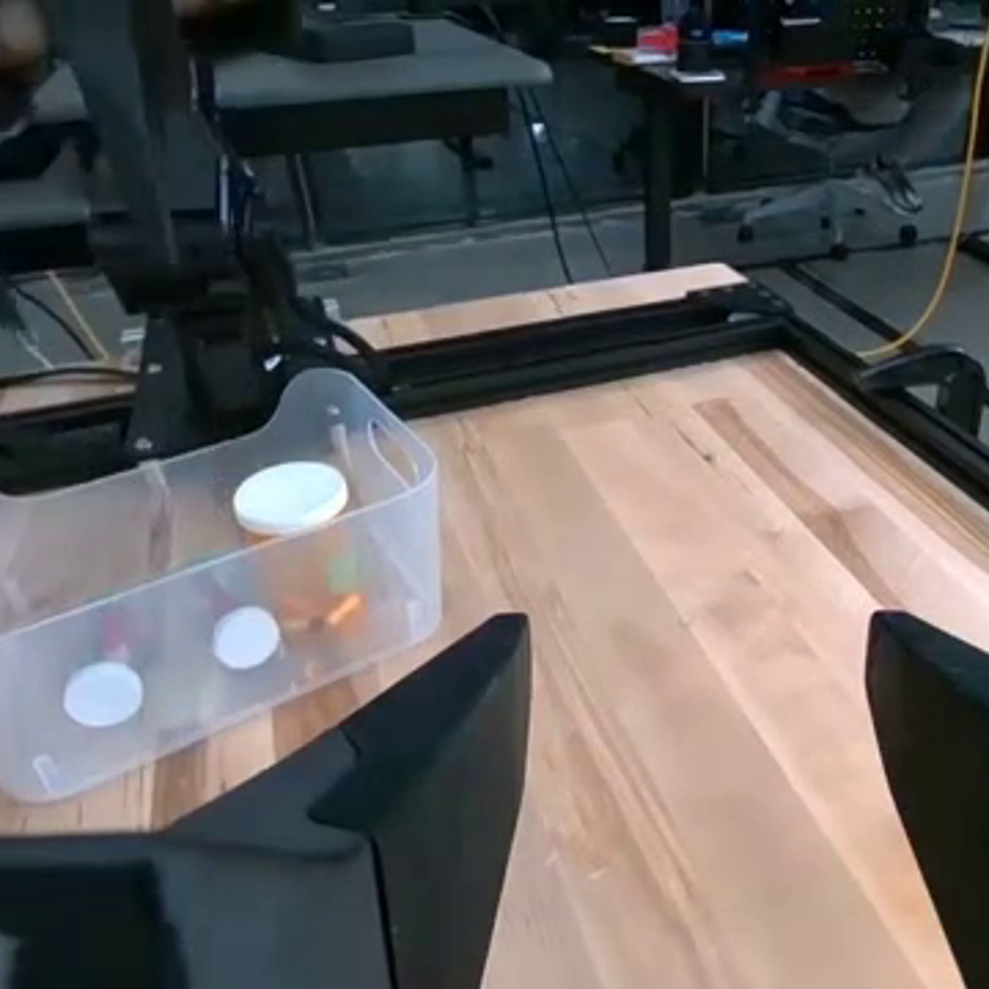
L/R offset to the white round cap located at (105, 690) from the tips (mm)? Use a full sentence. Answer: To line the gripper up with the white round cap located at (105, 690), it needs to move 196mm to the left.
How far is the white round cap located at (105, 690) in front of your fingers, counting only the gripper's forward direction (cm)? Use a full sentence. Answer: Counting only the direction the gripper points, the white round cap located at (105, 690) is ahead of the jaw tips by 17.1cm.
